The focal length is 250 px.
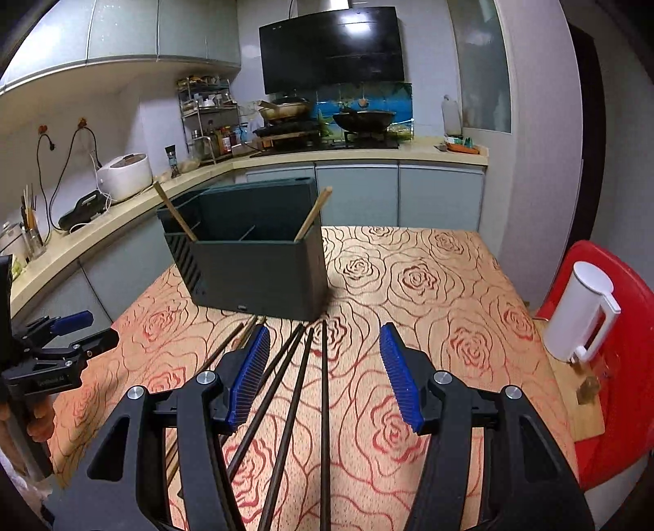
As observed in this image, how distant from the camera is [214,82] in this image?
1.183 m

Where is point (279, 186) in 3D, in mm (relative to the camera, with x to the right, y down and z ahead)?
(-50, -90, 267)

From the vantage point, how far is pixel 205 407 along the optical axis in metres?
0.062

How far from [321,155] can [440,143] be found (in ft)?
2.416

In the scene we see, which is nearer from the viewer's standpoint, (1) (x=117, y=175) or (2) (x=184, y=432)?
(2) (x=184, y=432)

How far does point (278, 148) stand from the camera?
1.256 metres

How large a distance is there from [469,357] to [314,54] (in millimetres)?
1605

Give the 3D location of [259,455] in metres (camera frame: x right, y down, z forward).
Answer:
(-0.057, 0.164, 0.170)

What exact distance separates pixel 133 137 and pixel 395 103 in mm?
1520

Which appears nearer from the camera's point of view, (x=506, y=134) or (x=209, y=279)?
(x=209, y=279)

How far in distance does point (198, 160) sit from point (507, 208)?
5.021 ft

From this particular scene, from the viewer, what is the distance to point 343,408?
20.9cm

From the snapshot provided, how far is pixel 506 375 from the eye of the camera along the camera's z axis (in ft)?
0.657

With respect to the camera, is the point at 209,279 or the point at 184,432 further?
the point at 209,279

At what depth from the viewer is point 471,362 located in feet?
0.746

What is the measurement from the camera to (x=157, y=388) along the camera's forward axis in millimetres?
227

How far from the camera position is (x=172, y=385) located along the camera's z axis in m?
0.233

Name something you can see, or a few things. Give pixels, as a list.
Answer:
- white jug [581,311]
- red chair [626,368]
